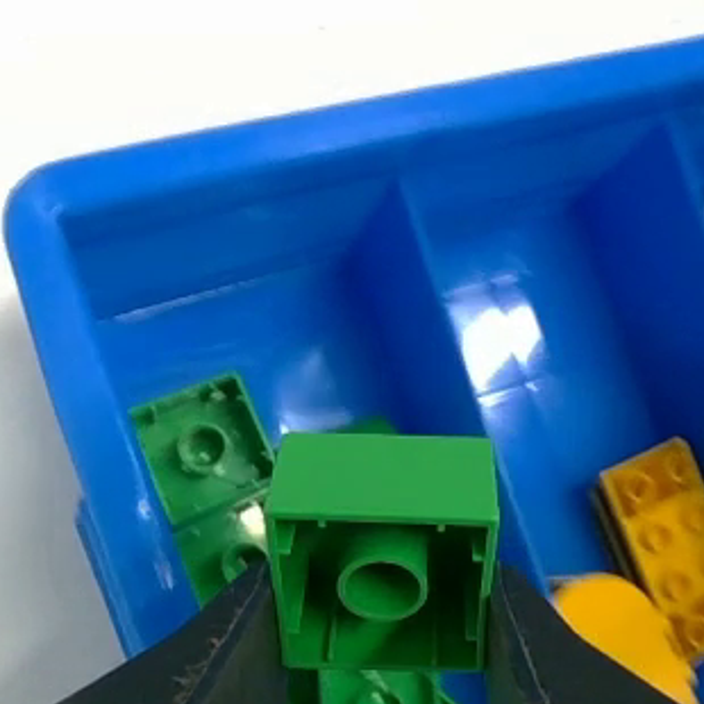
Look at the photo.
- What horizontal direction, left or right, takes the yellow lego near column 657, row 509 to the green lego near column 380, row 521 in this picture?
A) left
B) right
- A) left
- quick one: does the green lego near column 380, row 521 move right or left to get to the yellow disc?
A) left
B) right
- B) right
- Is a gripper opening of 70mm too small to fit around the green lego near column 380, row 521?
A) No
B) Yes
- A) No
- Camera-relative depth: does the green lego near column 380, row 521 move closer or farther to get to the yellow disc?
A) closer
B) farther
- B) farther
